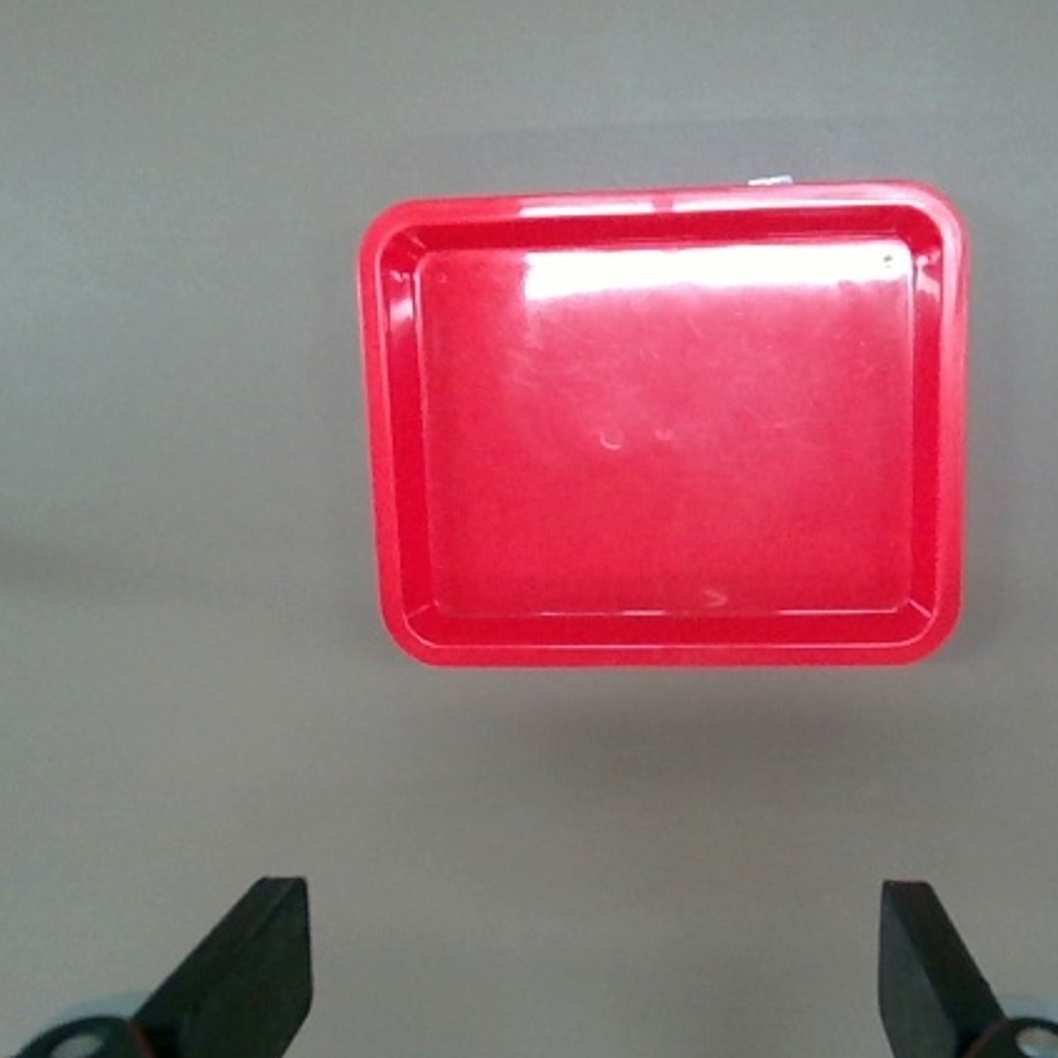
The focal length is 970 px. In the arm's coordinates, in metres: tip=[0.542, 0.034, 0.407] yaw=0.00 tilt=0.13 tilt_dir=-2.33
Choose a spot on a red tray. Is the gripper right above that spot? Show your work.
Red tray: at (664, 413)
Where the gripper would land: (703, 511)
Offset right in the image: about -0.023 m
Offset up in the image: about 0.059 m
Image right, in the arm's axes = (cos(yaw), sin(yaw)) = (cos(0.00), sin(0.00)) = (1.000, 0.000)
Image up, in the arm's axes = (-sin(yaw), cos(yaw)) = (0.000, 1.000)
Move = offset right * image right + offset up * image up = -0.023 * (1.000, 0.000) + 0.059 * (0.000, 1.000) = (-0.023, 0.059) m
New position = tip + move = (0.542, 0.034) + (-0.023, 0.059) = (0.519, 0.093) m
Distance to move = sqrt((-0.023)^2 + 0.059^2) = 0.063 m
Lined up (within 0.02 m)? 0.063 >= 0.02, so no
